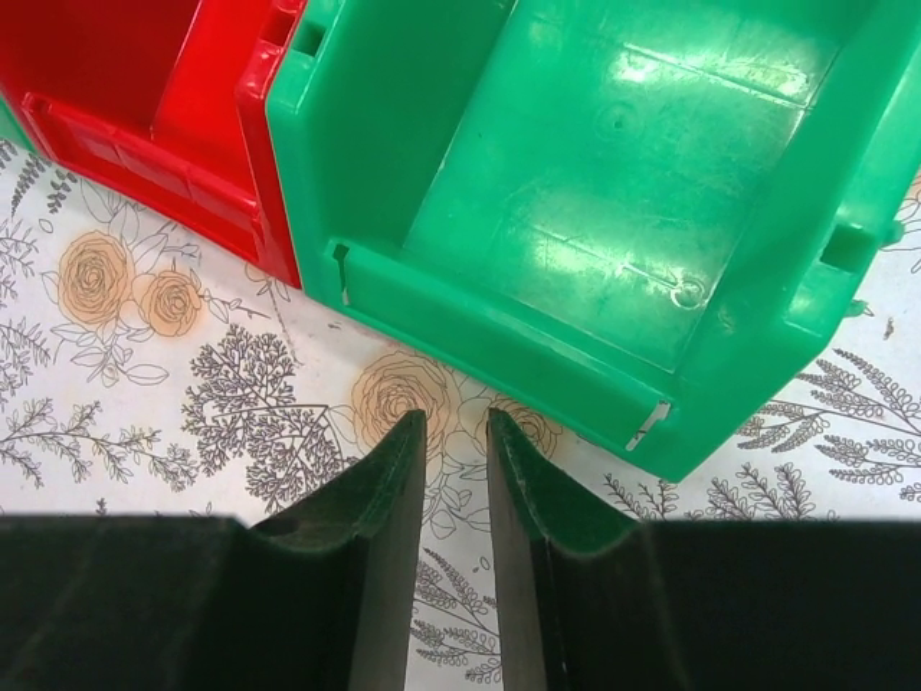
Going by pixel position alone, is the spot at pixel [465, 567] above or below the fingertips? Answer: below
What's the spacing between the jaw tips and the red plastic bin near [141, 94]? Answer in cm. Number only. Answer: 17.9
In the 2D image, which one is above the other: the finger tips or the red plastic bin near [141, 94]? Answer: the red plastic bin near [141, 94]
